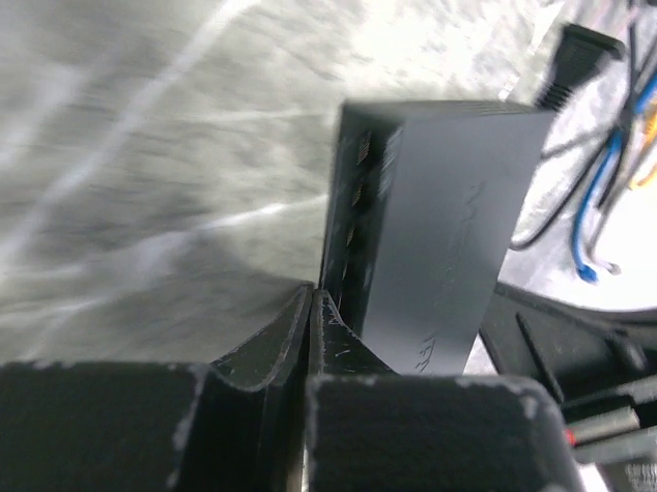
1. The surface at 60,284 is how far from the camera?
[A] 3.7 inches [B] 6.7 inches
A
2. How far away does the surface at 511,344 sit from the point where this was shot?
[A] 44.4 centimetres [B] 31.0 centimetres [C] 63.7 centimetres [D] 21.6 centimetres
D
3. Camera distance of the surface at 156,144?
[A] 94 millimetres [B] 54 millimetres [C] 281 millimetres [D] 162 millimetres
A
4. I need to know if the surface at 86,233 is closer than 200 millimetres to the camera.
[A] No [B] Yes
B
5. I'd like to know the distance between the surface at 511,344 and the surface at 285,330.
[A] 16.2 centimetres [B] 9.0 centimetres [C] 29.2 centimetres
A
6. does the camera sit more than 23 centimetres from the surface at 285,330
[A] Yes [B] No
B
